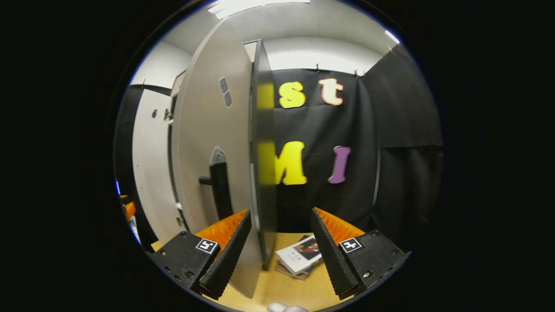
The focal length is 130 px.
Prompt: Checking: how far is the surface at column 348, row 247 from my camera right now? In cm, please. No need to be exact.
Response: approximately 6 cm

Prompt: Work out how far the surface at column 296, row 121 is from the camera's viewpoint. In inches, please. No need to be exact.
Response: approximately 34 in

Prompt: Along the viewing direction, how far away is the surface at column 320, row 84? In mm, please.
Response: approximately 787 mm

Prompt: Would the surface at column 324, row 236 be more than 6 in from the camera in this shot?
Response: no

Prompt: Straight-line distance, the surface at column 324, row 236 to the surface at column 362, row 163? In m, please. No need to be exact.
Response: approximately 0.94 m

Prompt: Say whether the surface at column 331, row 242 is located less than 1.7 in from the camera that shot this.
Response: no

